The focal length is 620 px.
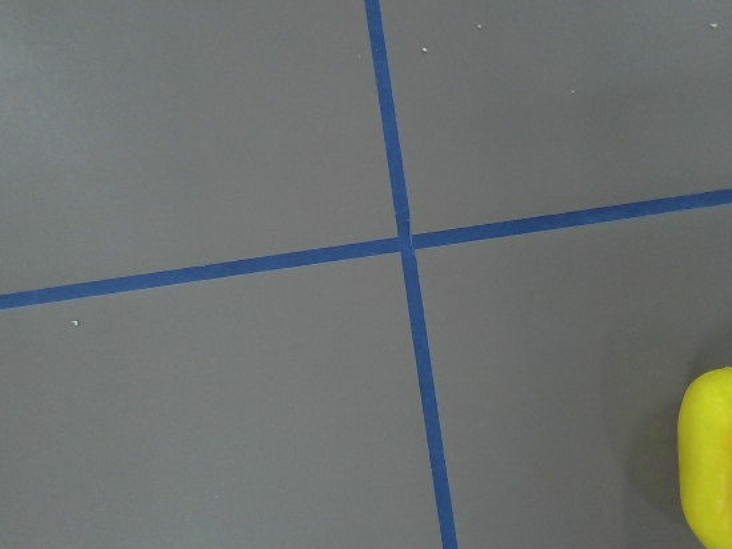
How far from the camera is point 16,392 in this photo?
1.419 feet

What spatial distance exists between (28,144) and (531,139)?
352 millimetres

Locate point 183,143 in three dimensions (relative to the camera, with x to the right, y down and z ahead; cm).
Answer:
(-12.8, -9.2, 43.4)

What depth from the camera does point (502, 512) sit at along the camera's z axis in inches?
16.25

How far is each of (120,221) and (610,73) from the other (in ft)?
1.151

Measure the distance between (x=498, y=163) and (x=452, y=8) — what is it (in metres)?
0.111

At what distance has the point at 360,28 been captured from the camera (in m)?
0.431

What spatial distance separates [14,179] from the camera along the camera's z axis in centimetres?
43.9

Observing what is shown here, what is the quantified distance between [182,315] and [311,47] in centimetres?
20.6

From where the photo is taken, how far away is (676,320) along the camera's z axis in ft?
1.355

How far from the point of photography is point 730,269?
1.353 ft

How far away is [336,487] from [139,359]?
0.163 meters

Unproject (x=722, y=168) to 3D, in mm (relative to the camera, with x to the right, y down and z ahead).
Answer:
(238, -71, 415)

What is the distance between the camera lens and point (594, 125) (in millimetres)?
421

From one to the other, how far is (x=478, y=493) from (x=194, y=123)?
1.053 ft

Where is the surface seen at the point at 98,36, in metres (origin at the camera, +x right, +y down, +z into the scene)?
(-0.189, -0.168, 0.440)

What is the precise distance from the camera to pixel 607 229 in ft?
1.370

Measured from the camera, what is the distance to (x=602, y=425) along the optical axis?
0.412 metres
